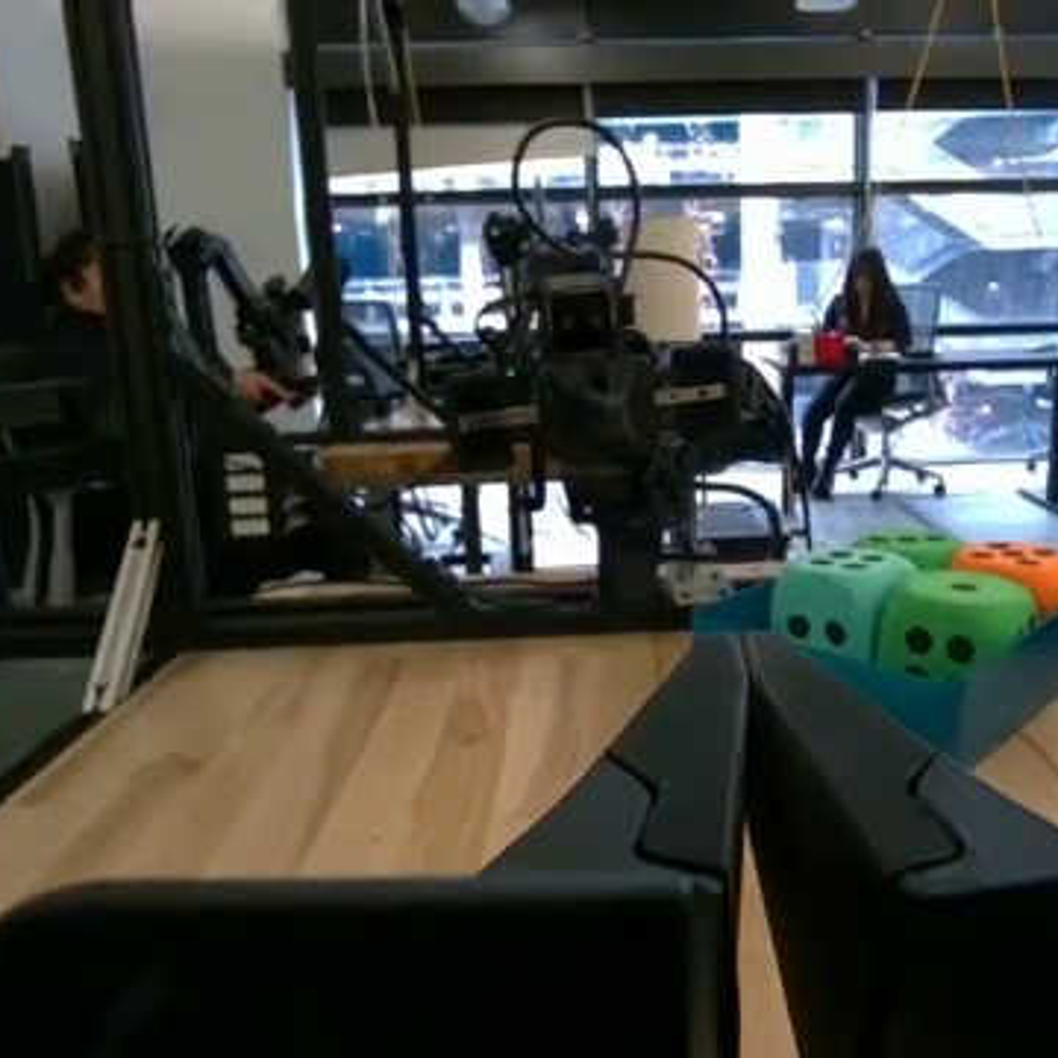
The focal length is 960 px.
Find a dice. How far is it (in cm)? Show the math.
Position in the image: (836, 583)
Endpoints: (786, 568), (881, 615)
Apparent span = √((881 − 786)² + (615 − 568)²) = 106 px
Actual span ≈ 6.8 cm
Depth = focal length × actual span ÷ apparent span = 960 × 6.8 ÷ 106 = 61.6 cm
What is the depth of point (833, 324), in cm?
442.8
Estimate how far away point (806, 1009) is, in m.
0.081
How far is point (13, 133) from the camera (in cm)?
317.6
